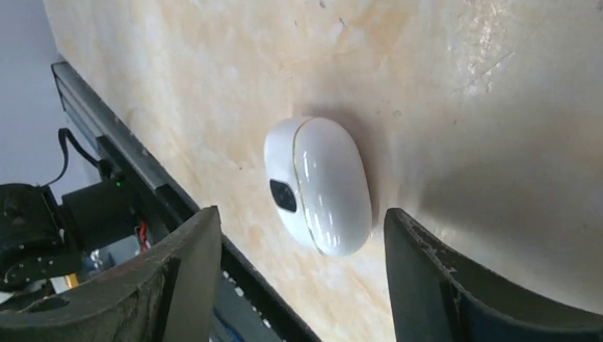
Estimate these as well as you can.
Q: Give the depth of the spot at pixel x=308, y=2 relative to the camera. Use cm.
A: about 15.7 centimeters
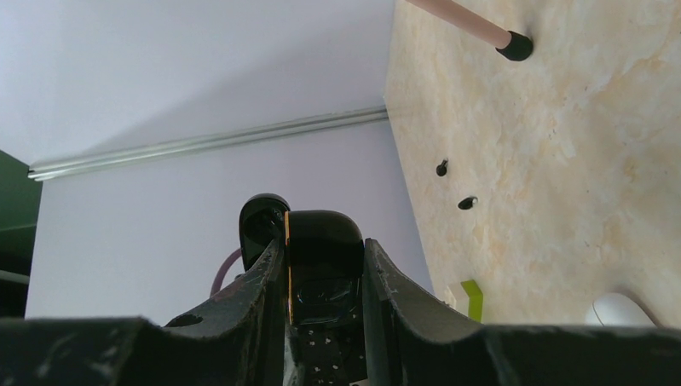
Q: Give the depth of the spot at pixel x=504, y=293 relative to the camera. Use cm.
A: about 42.4 centimeters
